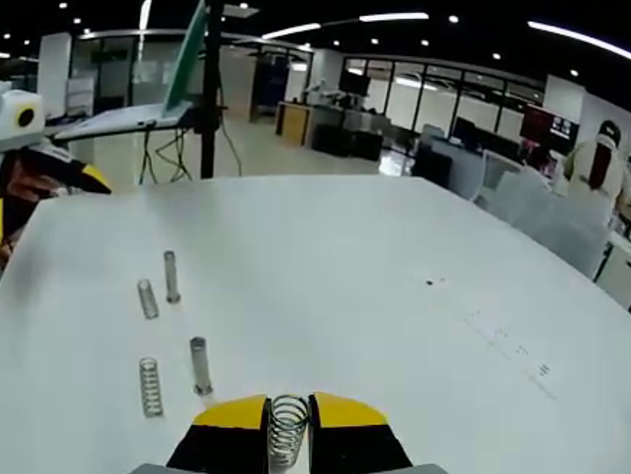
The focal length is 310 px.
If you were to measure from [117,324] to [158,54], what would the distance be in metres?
6.072

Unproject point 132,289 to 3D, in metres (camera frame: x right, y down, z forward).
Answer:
(-0.207, 0.057, 0.299)

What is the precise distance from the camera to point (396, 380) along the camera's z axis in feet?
0.859

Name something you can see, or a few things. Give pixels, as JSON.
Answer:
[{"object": "spring", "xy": [289, 428]}]

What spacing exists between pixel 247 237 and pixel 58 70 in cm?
611.4

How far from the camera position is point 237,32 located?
16.658 feet

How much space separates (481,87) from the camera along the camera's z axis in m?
4.812

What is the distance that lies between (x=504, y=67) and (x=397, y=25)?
2.121m

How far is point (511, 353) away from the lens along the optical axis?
1.047 feet

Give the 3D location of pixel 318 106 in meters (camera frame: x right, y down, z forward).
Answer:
(0.094, -2.231, 4.909)

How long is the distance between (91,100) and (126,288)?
6.014 metres

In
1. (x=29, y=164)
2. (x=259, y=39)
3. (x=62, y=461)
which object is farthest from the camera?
(x=259, y=39)

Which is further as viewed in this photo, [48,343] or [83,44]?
[83,44]

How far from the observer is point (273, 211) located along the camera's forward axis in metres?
0.565

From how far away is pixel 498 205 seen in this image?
3.123 feet

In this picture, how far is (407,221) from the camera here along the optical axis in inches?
25.82

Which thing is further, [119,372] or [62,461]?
[119,372]

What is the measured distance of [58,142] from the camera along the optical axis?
0.419 m
